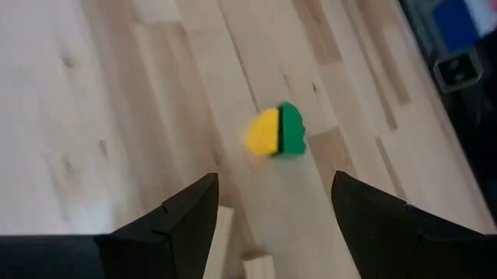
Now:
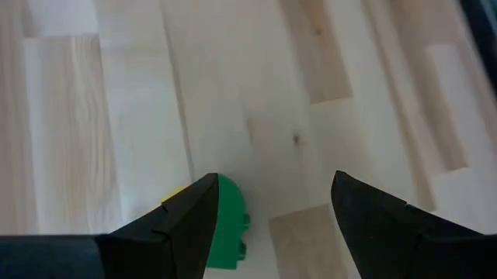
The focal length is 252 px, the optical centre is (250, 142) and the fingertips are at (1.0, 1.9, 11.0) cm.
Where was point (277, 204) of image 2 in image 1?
[310, 128]
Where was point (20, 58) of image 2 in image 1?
[135, 38]
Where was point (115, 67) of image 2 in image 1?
[197, 44]
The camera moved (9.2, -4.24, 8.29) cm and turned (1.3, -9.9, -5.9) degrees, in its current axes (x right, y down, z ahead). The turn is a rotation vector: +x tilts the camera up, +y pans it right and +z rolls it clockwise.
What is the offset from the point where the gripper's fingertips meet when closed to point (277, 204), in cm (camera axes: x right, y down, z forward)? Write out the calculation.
Match in image 1: (310, 128)
Lens distortion: small
Without the rotation = (310, 128) rotated by (-1.3, 9.9, 5.9) degrees = (359, 142)
Parallax in x = 359 - 277 = 82 px
Pixels from centre = 359 - 250 = 109 px
Depth = (focal length * move right - pixels from centre * move ahead) / parallax = (252 * 9.2 - 109 * 8.29) / 82 = (2318.4 - 903.61) / 82 = 1414.79 / 82 = 17.3 cm
Right of the camera = (x - centre x) * depth / focal length = (277 - 250) * 17.3 / 252 = 1.9 cm
Down from the camera = (y - centre y) * depth / focal length = (204 - 142) * 17.3 / 252 = 4.3 cm
Offset = (right, down, depth) - fingertips = (1.9, 4.3, 17.3) - (1.0, 1.9, 11.0) = (0.9, 2.4, 6.3) cm
Between the fingers? no
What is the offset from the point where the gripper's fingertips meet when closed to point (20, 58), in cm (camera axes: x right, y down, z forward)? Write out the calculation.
Match in image 1: (135, 38)
Lens distortion: small
Without the rotation = (135, 38) rotated by (-1.3, 9.9, 5.9) degrees = (195, 42)
Parallax in x = 195 - 20 = 175 px
Pixels from centre = 195 - 250 = -55 px
Depth = (focal length * move right - pixels from centre * move ahead) / parallax = (252 * 9.2 - (-55) * 8.29) / 175 = (2318.4 - (-455.95)) / 175 = 2774.35 / 175 = 15.9 cm
Right of the camera ≈ -14.7 cm
Down from the camera ≈ -5.4 cm
Offset = (right, down, depth) - fingertips = (-14.7, -5.4, 15.9) - (1.0, 1.9, 11.0) = (-15.7, -7.3, 4.9) cm
Between the fingers? no
